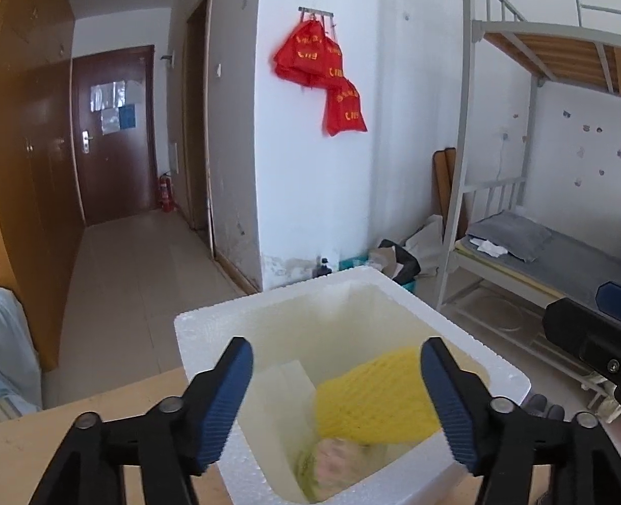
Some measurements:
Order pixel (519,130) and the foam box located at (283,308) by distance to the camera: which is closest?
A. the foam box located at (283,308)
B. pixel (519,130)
A
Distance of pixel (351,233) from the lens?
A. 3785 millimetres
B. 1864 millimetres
B
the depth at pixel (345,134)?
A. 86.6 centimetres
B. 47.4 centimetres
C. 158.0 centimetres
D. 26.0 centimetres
C
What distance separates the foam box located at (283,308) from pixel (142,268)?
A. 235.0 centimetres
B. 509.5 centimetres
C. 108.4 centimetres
A
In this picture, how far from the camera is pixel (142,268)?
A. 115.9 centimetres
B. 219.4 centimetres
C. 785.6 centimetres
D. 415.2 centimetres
B
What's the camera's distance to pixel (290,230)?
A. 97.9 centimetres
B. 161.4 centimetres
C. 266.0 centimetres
B
